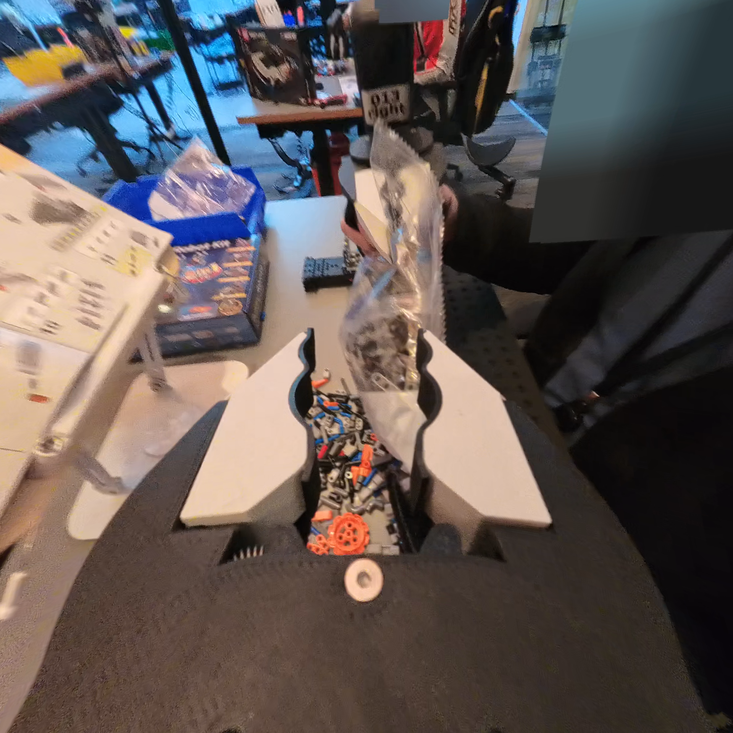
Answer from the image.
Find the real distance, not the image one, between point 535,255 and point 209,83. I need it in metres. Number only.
6.201
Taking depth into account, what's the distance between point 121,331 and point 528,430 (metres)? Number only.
0.305
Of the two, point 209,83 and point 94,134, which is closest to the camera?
point 94,134
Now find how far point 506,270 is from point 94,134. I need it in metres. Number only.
3.409
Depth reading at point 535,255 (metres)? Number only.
0.403
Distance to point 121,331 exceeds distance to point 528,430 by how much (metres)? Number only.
0.174
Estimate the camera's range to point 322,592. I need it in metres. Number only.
0.048
